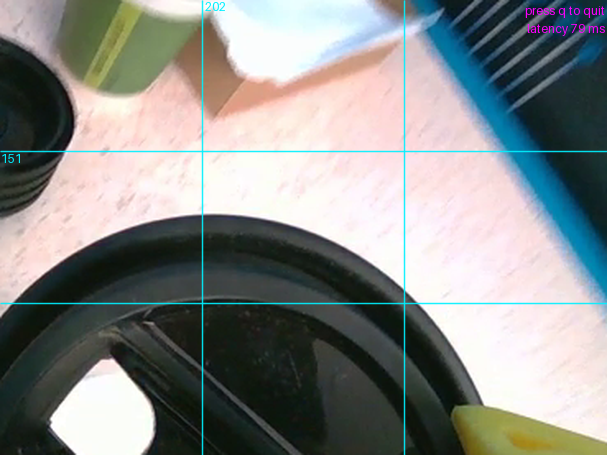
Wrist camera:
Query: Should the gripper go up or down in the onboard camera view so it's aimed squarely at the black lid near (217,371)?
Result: up
